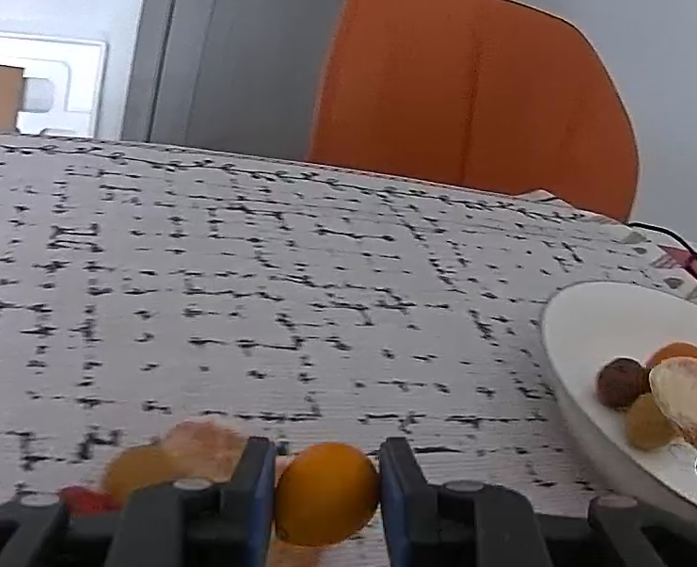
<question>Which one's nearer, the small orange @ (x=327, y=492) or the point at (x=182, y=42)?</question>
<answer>the small orange @ (x=327, y=492)</answer>
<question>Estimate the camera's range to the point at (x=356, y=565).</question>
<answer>21.6 cm</answer>
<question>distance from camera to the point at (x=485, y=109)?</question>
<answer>85.0 cm</answer>
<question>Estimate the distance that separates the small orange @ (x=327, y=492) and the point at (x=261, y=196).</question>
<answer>34.0 cm</answer>
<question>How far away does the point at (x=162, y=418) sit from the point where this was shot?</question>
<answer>24.6 cm</answer>
